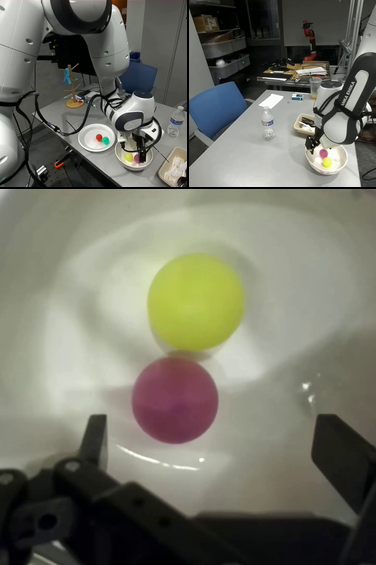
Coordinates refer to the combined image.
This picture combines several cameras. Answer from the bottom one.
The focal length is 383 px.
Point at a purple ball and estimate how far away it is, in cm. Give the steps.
Location: (174, 400)
Endpoints: (131, 400), (218, 400)
Apparent size = 218 - 131 = 87 px
Real size ≈ 4.0 cm
Distance from the camera = focal length × real size / apparent size = 383 × 4.0 / 87 = 17.6 cm
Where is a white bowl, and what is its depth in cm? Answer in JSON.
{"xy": [18, 320], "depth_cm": 14.8}
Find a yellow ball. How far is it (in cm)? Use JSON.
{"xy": [196, 303], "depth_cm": 14.3}
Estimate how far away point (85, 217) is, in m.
0.142
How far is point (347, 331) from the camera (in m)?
0.166
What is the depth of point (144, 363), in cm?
18.8
